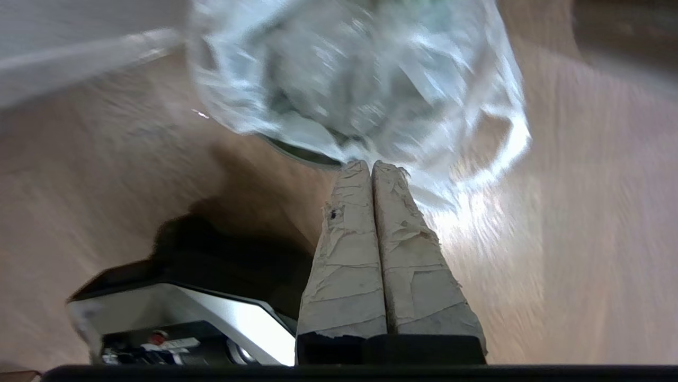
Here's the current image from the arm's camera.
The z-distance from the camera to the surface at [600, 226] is 64.6 centimeters.
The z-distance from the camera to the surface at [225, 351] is 61.1 centimeters.
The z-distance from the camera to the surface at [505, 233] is 68.8 centimeters.
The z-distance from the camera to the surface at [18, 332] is 118.6 centimeters.
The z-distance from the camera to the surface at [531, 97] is 56.3 centimeters.
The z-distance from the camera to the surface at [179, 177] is 75.2 centimeters.
